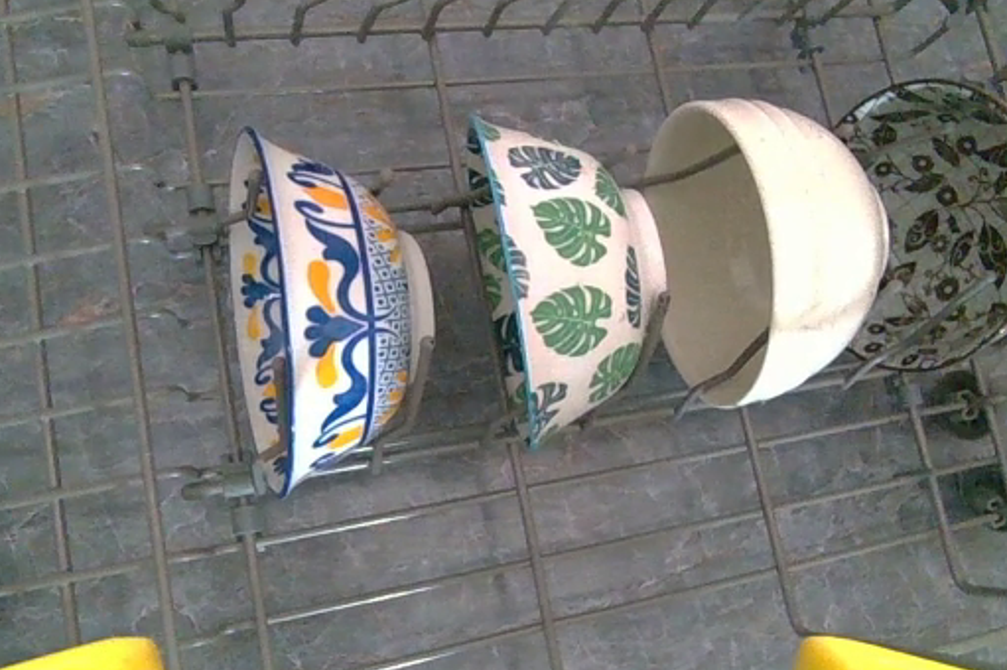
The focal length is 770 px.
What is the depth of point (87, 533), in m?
0.307
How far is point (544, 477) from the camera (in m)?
0.353
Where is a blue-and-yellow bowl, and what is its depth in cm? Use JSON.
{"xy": [322, 324], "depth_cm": 21.5}
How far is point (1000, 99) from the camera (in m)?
0.275
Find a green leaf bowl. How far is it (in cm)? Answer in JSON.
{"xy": [556, 274], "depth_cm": 23.0}
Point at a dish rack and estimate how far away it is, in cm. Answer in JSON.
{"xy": [432, 32], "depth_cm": 37.6}
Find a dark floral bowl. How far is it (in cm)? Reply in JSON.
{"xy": [954, 215], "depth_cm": 34.3}
